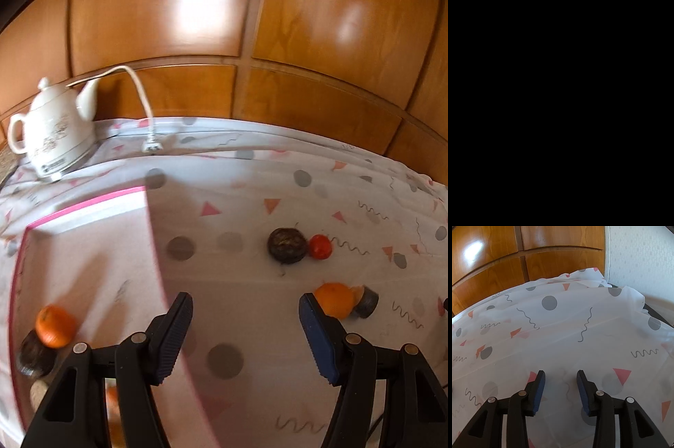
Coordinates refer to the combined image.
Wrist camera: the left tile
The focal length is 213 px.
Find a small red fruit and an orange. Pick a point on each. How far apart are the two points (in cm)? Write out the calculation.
Small red fruit: at (320, 246), depth: about 22.6 cm
Orange: at (336, 304), depth: about 17.3 cm
Offset across the image: about 5.1 cm
Depth offset = 22.6 - 17.3 = 5.3 cm
Total distance = sqrt(offset across the image^2 + depth offset^2) = sqrt(5.1^2 + 5.3^2) = 7.4 cm
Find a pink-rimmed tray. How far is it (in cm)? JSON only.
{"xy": [123, 244], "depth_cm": 20.2}
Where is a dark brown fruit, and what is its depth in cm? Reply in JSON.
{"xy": [286, 246], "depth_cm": 21.6}
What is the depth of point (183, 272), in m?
0.20
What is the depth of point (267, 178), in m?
0.31
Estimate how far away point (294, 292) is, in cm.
20.6
